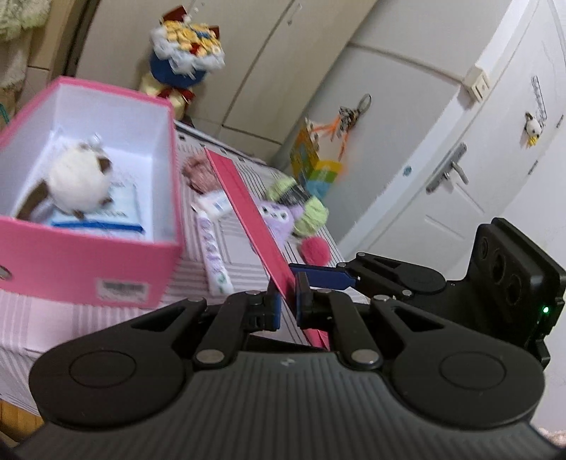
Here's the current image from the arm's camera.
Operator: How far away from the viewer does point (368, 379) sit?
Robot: 5.1 centimetres
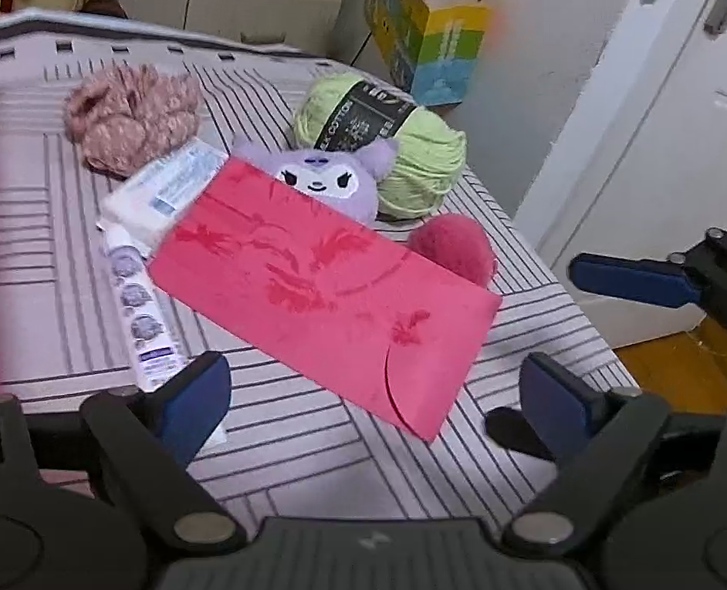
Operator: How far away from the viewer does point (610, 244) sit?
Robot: 99.7 centimetres
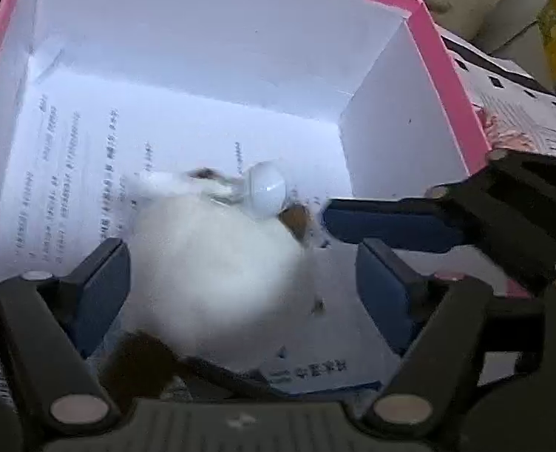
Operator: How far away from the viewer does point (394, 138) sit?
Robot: 30.2 centimetres
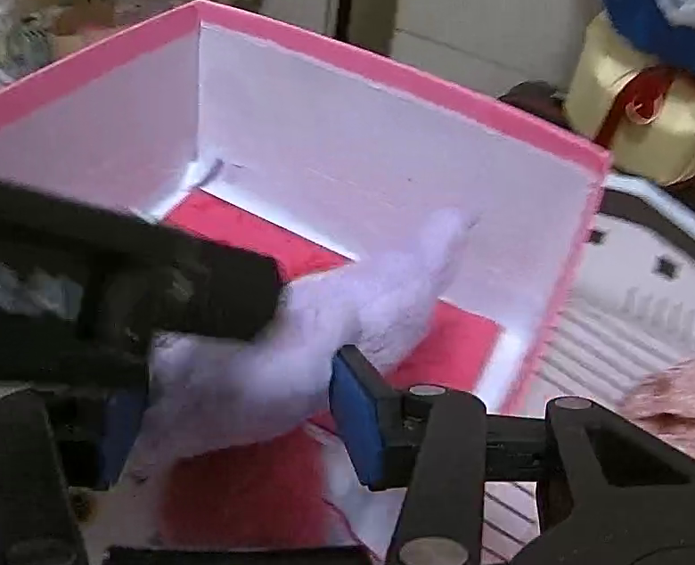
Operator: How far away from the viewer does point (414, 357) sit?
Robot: 30.0 centimetres
